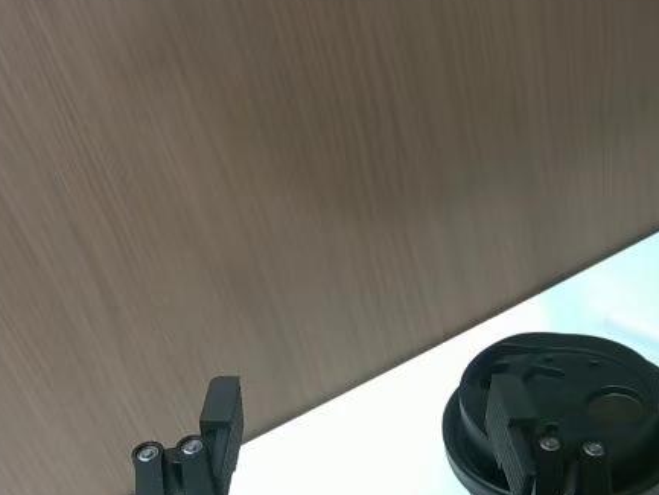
**Question:** Quick one: depth of the spot at pixel (120, 398)?
**Answer:** It's roughly 37.3 cm from the lens.

**Question:** Which one is deeper in the image, the spot at pixel (632, 226) or the spot at pixel (116, 402)?
**Answer:** My answer is the spot at pixel (632, 226).

**Question:** Tell me the distance between the spot at pixel (116, 402) and the spot at pixel (629, 363).
**Answer:** It's about 29.5 cm.

**Question:** Where along the depth axis is the spot at pixel (629, 363), counting from the camera?
**Answer:** That's 21.8 cm.

**Question:** Give the depth of the spot at pixel (431, 79) relative to the camera.
**Answer:** Roughly 40.2 cm.

**Question:** What's the distance from my viewpoint to the spot at pixel (373, 151)?
**Answer:** The camera is 39.9 cm from the spot at pixel (373, 151).

